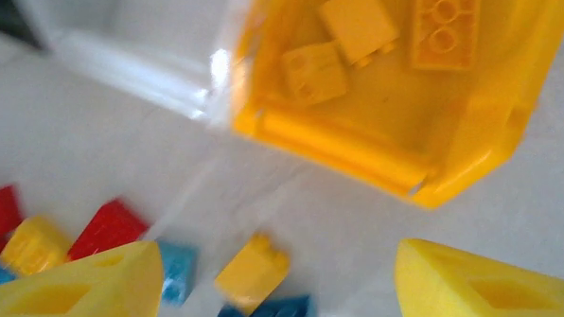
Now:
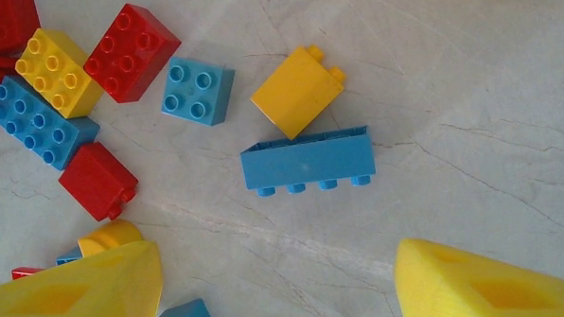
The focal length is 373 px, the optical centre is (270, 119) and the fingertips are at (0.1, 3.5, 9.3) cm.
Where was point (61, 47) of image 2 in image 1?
[46, 236]
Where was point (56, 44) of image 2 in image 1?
[42, 233]
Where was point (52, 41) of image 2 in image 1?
[38, 230]
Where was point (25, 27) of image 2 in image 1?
[11, 216]
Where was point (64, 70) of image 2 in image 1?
[50, 257]
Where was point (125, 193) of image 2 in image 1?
out of view
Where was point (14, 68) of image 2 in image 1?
[1, 251]
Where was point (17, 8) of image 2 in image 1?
[4, 202]
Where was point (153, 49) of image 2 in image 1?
[127, 235]
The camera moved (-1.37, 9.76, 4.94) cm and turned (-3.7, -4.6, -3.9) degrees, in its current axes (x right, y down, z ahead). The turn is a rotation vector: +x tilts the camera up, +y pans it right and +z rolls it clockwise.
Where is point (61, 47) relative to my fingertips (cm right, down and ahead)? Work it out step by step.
In image 1: (46, 236)
Lens distortion: small
Without the rotation = (46, 236) rotated by (3.7, 4.6, 3.9) degrees = (82, 192)
Shift in y = 192 - 47 = 145 px
Pixels from centre = 192 - 119 = 73 px
Depth = (focal length · move down - pixels from centre · move ahead) / shift = (373 · 9.76 - 73 · 4.94) / 145 = (3640.48 - 360.62) / 145 = 3279.86 / 145 = 22.6 cm
Right of the camera ≈ -12.9 cm
Down from the camera ≈ -4.4 cm
Offset = (right, down, depth) - fingertips = (-12.9, -4.4, 22.6) - (0.1, 3.5, 9.3) = (-13.0, -7.9, 13.3) cm
Between the fingers? no
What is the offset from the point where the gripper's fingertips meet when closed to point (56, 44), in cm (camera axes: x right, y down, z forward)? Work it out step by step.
In image 1: (42, 233)
Lens distortion: small
Without the rotation = (42, 233) rotated by (3.7, 4.6, 3.9) degrees = (79, 189)
Shift in y = 189 - 44 = 145 px
Pixels from centre = 189 - 119 = 70 px
Depth = (focal length · move down - pixels from centre · move ahead) / shift = (373 · 9.76 - 70 · 4.94) / 145 = (3640.48 - 345.8) / 145 = 3294.68 / 145 = 22.7 cm
Right of the camera ≈ -13.2 cm
Down from the camera ≈ -4.7 cm
Offset = (right, down, depth) - fingertips = (-13.2, -4.7, 22.7) - (0.1, 3.5, 9.3) = (-13.3, -8.2, 13.4) cm
Between the fingers? no
